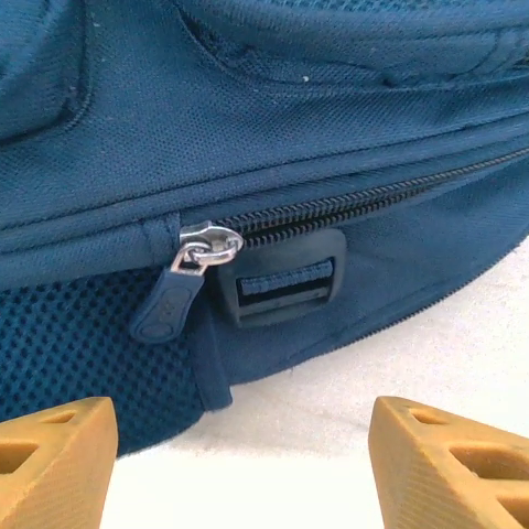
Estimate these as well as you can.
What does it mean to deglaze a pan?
Loosening browned bits with liquid

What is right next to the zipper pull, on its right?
A dark plastic strap buckle

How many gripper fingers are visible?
Two gripper fingers are visible.

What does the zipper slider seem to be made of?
Shiny silver metal

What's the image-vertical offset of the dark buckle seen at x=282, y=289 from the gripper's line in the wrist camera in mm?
up by 15

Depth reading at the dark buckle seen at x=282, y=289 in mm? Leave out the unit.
113

